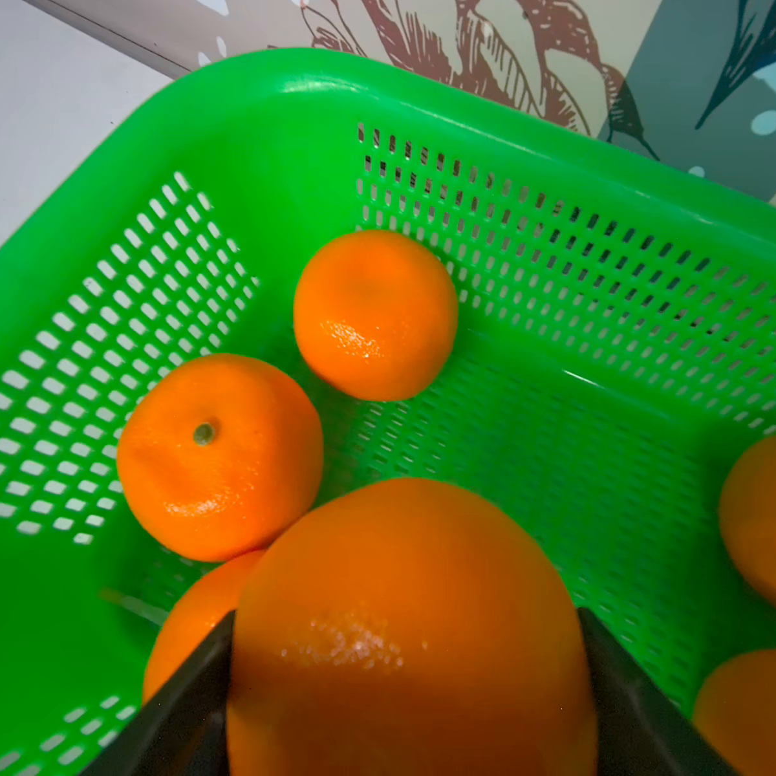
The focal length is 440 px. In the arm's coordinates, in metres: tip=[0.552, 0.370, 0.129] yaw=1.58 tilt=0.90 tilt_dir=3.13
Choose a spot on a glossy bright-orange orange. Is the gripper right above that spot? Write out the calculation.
Glossy bright-orange orange: at (406, 571)
Going straight down, the gripper lands at: (411, 631)
Offset right in the image ≈ -0.002 m
Offset up in the image ≈ 0.010 m
Image right, in the arm's axes = (cos(yaw), sin(yaw)) = (cos(1.58), sin(1.58)) = (-0.009, 1.000)
Image up, in the arm's axes = (-sin(yaw), cos(yaw)) = (-1.000, -0.009)
Move = offset right × image right + offset up × image up = -0.002 × (-0.009, 1.000) + 0.010 × (-1.000, -0.009) = (-0.010, -0.002) m
New position = tip + move = (0.552, 0.370) + (-0.010, -0.002) = (0.542, 0.368) m
Distance to move = √((-0.010)² + (-0.002)²) = 0.010 m
Lined up (within 0.02 m)? 0.010 < 0.02, so yes
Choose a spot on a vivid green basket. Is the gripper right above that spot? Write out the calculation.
Vivid green basket: at (462, 128)
Going straight down, the gripper lands at: (411, 631)
Offset right in the image ≈ 0.019 m
Offset up in the image ≈ 0.161 m
Image right, in the arm's axes = (cos(yaw), sin(yaw)) = (cos(1.58), sin(1.58)) = (-0.009, 1.000)
Image up, in the arm's axes = (-sin(yaw), cos(yaw)) = (-1.000, -0.009)
Move = offset right × image right + offset up × image up = 0.019 × (-0.009, 1.000) + 0.161 × (-1.000, -0.009) = (-0.161, 0.018) m
New position = tip + move = (0.552, 0.370) + (-0.161, 0.018) = (0.391, 0.388) m
Distance to move = √((-0.161)² + 0.018²) = 0.162 m
Lined up (within 0.02 m)? 0.162 ≥ 0.02, so no
